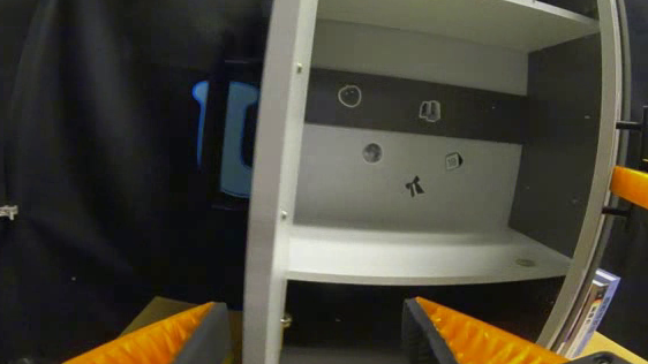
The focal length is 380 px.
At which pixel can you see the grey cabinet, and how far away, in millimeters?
(431, 174), 757 millimeters

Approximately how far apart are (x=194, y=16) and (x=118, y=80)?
0.869 ft

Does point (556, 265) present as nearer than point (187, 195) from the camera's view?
Yes

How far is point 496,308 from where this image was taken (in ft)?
2.450

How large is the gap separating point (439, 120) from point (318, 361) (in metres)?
0.573

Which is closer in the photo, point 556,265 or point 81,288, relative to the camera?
point 556,265

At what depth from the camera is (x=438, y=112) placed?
0.727 meters

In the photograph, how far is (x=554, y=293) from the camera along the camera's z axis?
0.551 meters

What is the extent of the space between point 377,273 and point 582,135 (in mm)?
441

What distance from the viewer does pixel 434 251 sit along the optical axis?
60.8cm

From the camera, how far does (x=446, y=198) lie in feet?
2.531

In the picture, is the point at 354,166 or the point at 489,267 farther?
the point at 354,166

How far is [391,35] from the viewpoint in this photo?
694mm

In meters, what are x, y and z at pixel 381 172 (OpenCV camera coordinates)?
(0.117, -0.021, 0.752)

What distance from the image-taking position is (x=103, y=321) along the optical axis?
92.4 centimetres

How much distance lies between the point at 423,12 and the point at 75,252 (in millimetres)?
1090

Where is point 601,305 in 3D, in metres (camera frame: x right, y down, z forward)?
(0.449, 0.251, 0.448)

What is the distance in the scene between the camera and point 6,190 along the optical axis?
729 mm
